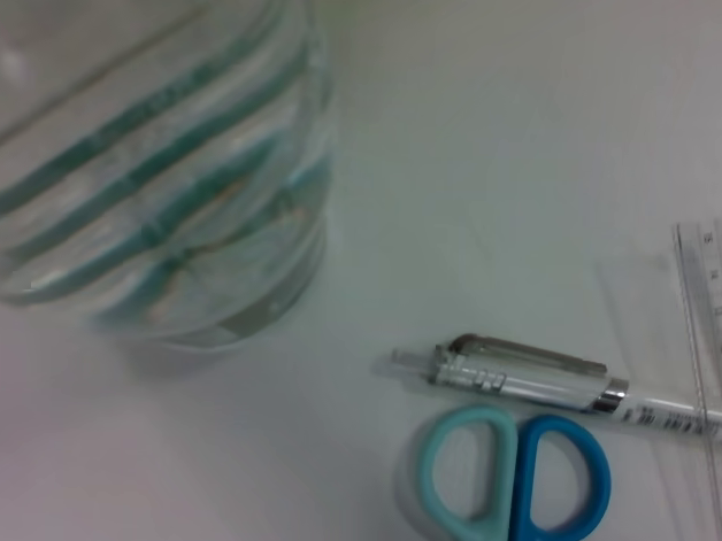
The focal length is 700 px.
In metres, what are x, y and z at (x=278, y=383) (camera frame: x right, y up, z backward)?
(-0.023, -0.031, -0.194)

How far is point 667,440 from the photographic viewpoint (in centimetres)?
19.8

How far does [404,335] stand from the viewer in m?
0.198

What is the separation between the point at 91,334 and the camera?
7.58 inches

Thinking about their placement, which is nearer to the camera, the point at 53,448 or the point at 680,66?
the point at 53,448

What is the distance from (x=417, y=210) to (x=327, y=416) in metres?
0.064

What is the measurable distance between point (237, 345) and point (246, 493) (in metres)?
0.040

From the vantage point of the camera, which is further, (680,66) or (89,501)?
(680,66)

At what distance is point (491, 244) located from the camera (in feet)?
0.669

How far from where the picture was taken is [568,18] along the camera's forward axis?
0.711ft

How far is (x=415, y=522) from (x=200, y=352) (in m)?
0.075

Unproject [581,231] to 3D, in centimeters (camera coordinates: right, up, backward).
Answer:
(6.4, 1.1, -20.6)

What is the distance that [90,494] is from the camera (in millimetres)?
186

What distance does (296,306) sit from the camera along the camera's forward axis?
0.198 m

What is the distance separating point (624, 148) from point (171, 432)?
0.154 m

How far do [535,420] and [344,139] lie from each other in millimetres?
97

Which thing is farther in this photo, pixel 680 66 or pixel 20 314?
pixel 680 66

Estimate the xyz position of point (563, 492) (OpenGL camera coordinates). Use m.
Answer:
(0.056, -0.061, -0.194)

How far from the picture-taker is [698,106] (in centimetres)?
21.5

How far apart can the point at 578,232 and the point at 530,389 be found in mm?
50

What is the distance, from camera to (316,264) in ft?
0.656
